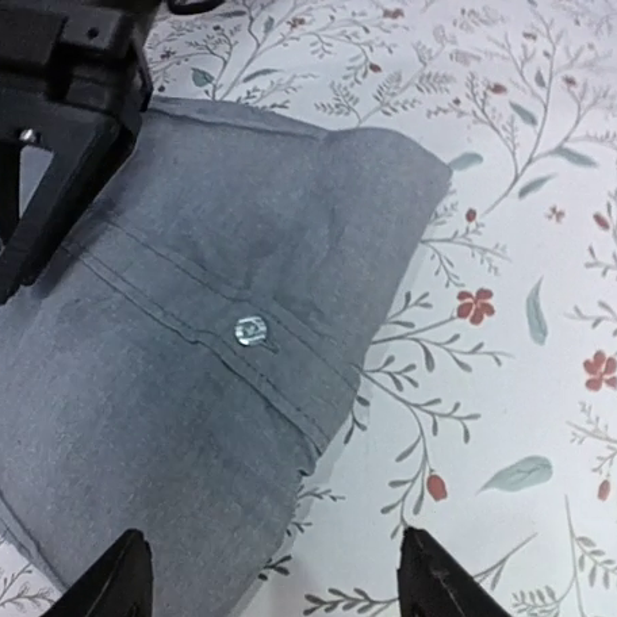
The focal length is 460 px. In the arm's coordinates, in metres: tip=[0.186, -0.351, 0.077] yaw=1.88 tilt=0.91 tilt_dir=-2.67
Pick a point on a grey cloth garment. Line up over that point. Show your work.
Grey cloth garment: at (95, 406)
Going straight down, the gripper lands at: (316, 541)
Error right in the picture: about -0.085 m
Error up in the picture: about 0.050 m
Picture right, in the arm's axes = (cos(yaw), sin(yaw)) = (cos(1.88), sin(1.88)) = (-0.304, 0.953)
Picture up, in the arm's axes = (-sin(yaw), cos(yaw)) = (-0.953, -0.304)
Move = error right * picture right + error up * picture up = -0.085 * (-0.304, 0.953) + 0.050 * (-0.953, -0.304) = (-0.022, -0.096) m
Goal = tip + move = (0.186, -0.351) + (-0.022, -0.096) = (0.164, -0.447) m
Length of the move = sqrt((-0.022)^2 + (-0.096)^2) = 0.098 m
Lined up to begin with (within 0.02 m)? 0.098 >= 0.02, so no
